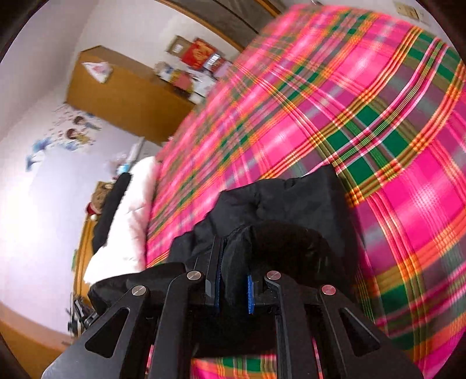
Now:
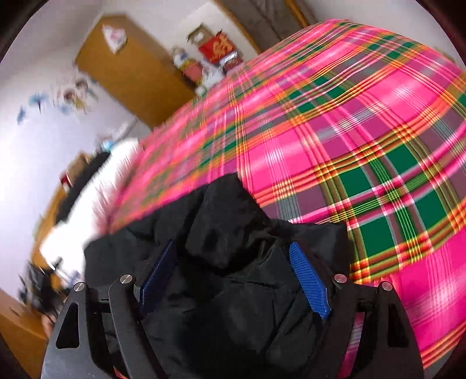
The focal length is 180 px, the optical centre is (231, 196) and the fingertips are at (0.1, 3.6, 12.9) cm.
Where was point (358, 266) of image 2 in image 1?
[353, 192]
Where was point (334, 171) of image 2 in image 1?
[322, 137]
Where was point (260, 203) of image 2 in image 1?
[278, 172]
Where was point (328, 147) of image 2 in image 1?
[315, 122]
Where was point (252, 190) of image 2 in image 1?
[270, 166]
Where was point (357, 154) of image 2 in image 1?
[335, 121]
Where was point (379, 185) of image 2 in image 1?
[354, 138]
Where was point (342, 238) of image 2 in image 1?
[333, 176]
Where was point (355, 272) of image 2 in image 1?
[352, 196]
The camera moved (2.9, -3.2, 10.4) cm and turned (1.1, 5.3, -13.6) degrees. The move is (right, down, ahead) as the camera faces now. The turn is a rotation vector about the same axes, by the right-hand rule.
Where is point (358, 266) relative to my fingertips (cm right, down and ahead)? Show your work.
Match in image 1: (353, 192)
Lens distortion: too large to triangulate
Estimated depth ≈ 14.0 cm
Right of the camera ≈ 13.1 cm
Down from the camera ≈ 7.2 cm
Offset = (right, down, depth) − fingertips = (13.1, 7.2, 14.0) − (0.1, 3.6, 12.9) = (13.0, 3.6, 1.1) cm
Between the fingers? no
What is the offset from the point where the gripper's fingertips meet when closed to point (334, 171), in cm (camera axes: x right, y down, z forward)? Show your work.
Match in image 1: (322, 137)
Lens distortion: too large to triangulate
Estimated depth ≈ 20.9 cm
Right of the camera ≈ 13.8 cm
Down from the camera ≈ -3.3 cm
Offset = (right, down, depth) − fingertips = (13.8, -3.3, 20.9) − (0.1, 3.6, 12.9) = (13.7, -6.9, 8.0) cm
Between the fingers? no
